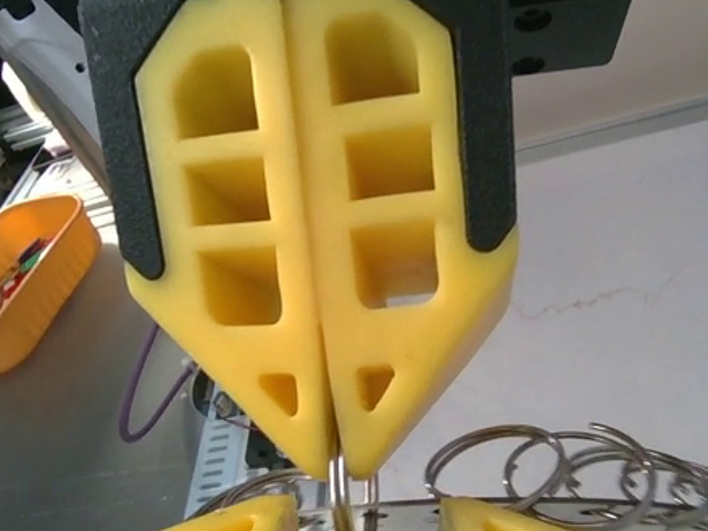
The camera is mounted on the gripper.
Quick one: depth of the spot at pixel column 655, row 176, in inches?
About 22.7 in.
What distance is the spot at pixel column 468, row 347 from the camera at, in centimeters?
It's about 8.1 cm away.
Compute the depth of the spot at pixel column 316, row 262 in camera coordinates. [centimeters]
That's 7.8 cm.
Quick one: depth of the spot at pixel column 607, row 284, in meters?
0.507 m.
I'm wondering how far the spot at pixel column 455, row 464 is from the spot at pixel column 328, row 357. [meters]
I get 0.388 m.
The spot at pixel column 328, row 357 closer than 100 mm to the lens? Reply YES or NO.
YES
